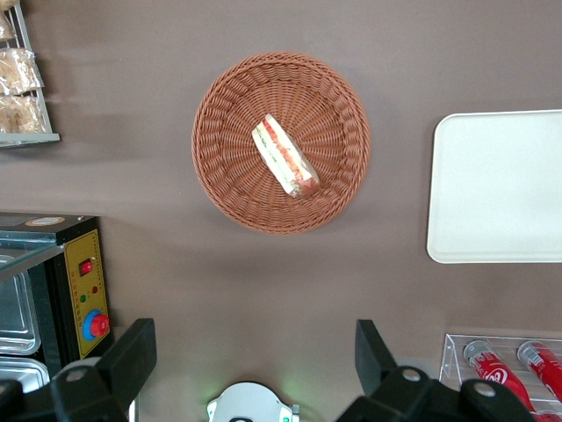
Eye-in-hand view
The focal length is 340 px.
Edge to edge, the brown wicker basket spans 29.0 centimeters.
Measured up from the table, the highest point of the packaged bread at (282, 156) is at 12.8 centimeters.
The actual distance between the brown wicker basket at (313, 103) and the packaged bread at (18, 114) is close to 51.8 centimeters.
